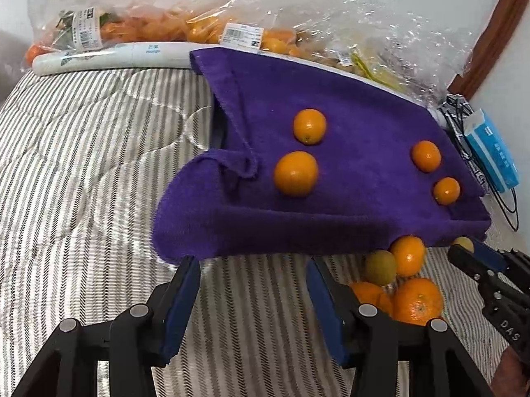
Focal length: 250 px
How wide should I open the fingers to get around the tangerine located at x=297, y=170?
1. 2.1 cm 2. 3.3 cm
2.
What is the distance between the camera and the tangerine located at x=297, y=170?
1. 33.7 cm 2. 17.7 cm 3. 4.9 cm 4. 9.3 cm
2.
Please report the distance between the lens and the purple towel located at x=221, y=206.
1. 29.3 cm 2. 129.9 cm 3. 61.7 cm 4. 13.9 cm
4.
